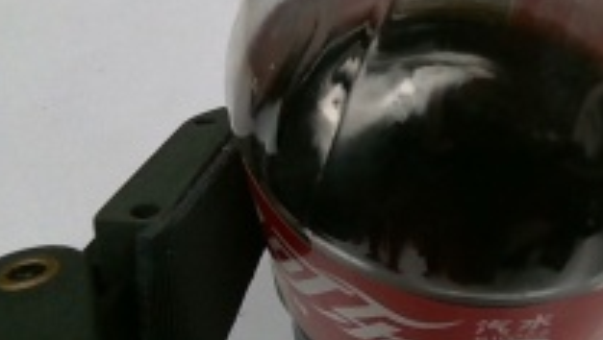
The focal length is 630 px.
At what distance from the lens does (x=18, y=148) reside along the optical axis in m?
0.209

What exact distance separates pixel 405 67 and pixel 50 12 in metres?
0.212

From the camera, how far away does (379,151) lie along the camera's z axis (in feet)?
0.221

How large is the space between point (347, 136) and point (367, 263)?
0.56 inches

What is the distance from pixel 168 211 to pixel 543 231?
44 millimetres

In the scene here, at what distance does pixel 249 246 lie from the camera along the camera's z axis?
0.321 ft

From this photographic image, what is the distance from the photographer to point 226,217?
0.296ft

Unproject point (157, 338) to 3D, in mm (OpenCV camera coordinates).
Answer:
(-17, 20, 80)

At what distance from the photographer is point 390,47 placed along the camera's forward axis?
0.067 metres

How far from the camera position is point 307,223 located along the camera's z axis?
0.073 metres

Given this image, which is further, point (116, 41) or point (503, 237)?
point (116, 41)

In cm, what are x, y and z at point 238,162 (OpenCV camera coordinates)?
(-0.9, -0.1, 9.3)

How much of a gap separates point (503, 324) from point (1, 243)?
6.26 inches

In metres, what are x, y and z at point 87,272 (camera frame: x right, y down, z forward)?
(-0.023, 0.011, 0.074)

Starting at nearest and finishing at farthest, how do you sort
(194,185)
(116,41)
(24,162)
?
(194,185), (24,162), (116,41)

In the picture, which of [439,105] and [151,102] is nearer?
[439,105]

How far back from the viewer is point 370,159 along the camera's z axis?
6.8cm

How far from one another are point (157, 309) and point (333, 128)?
1.19 inches

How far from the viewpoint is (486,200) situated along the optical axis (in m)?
0.065

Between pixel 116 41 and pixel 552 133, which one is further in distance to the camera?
pixel 116 41

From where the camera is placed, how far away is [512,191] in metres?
0.064

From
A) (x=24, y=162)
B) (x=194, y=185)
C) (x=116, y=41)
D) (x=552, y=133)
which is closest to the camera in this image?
(x=552, y=133)
